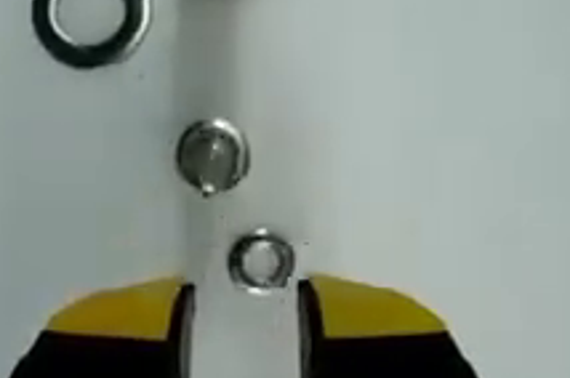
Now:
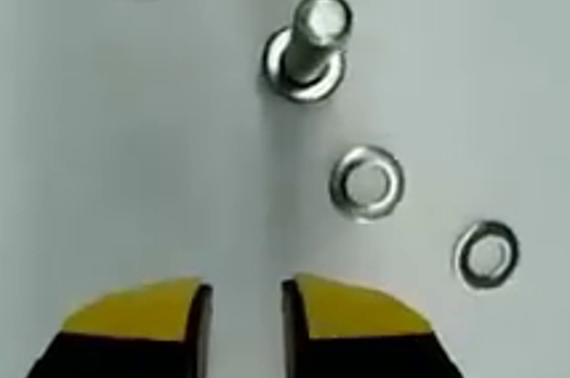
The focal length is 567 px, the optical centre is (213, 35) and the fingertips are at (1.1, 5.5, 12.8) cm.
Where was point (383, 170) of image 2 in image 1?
[276, 252]
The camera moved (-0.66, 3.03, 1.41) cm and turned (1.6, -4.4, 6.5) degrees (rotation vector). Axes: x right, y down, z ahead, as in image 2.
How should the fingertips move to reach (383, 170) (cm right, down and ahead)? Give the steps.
Same point in image 1: (276, 252)
Lens distortion: too large to triangulate
Depth ≈ 14.0 cm
Right of the camera ≈ 4.4 cm
Down from the camera ≈ 3.5 cm
From the fingertips = (right, down, depth) − fingertips = (4.4, 3.5, 14.0) − (1.1, 5.5, 12.8) = (3.3, -2.0, 1.2) cm
Is that point where the fingertips would close? no
